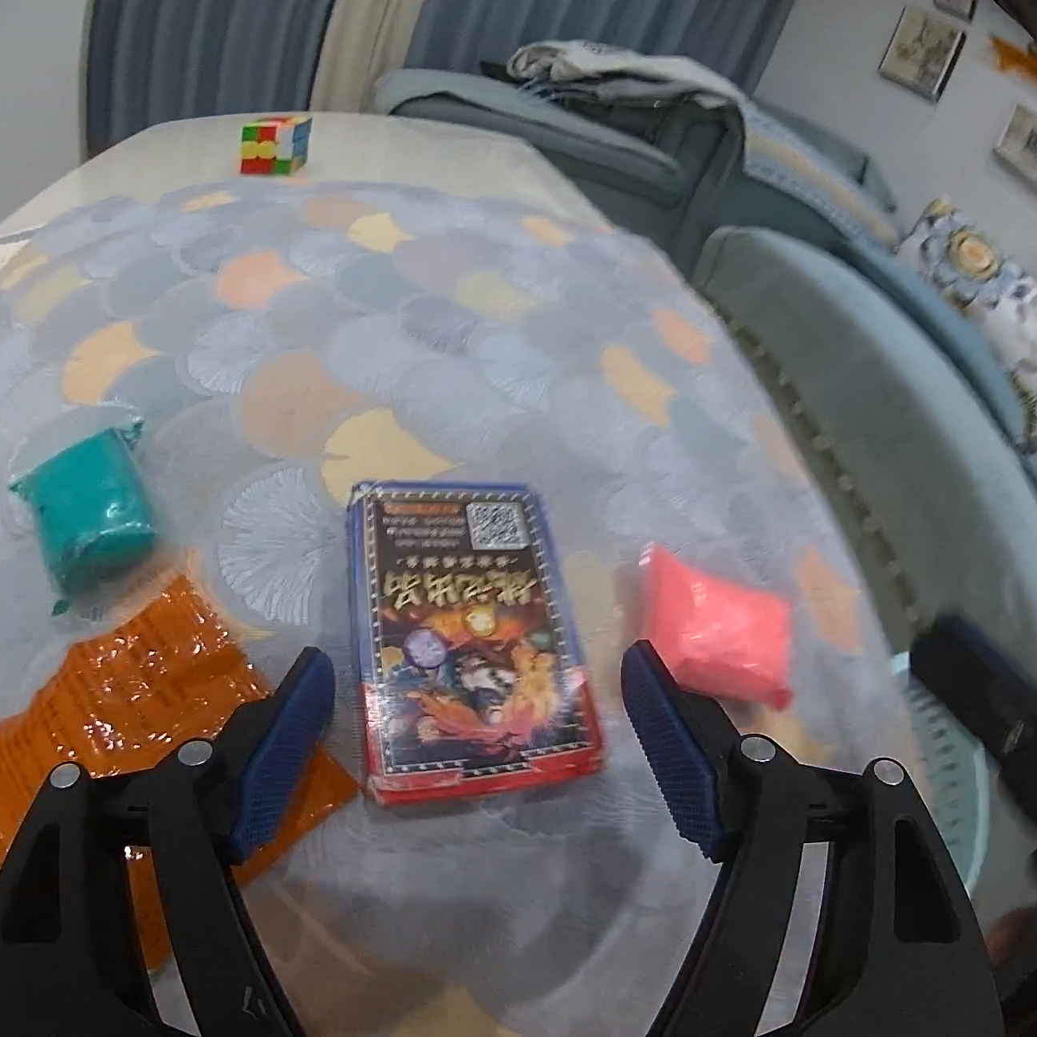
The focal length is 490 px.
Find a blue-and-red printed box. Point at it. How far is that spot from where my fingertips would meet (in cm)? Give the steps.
Where the fingertips would meet: pixel (478, 657), depth ≈ 13.1 cm
Blue-and-red printed box: pixel (471, 638), depth ≈ 12.2 cm
Ahead = object depth − fingertip depth = 12.2 − 13.1 = -0.9 cm
Right of the fingertips ≈ -0.2 cm
Down from the fingertips ≈ -0.7 cm
Distance = √(ahead² + right² + down²) = √((-0.9)² + (-0.2)² + (-0.7)²) = 1.2 cm
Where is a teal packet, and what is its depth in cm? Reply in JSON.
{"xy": [88, 510], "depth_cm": 10.5}
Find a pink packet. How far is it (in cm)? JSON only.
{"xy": [715, 629], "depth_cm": 13.7}
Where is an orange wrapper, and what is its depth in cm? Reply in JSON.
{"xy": [136, 718], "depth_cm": 9.4}
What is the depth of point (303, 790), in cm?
10.3
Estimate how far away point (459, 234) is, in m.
0.29
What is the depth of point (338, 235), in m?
0.26
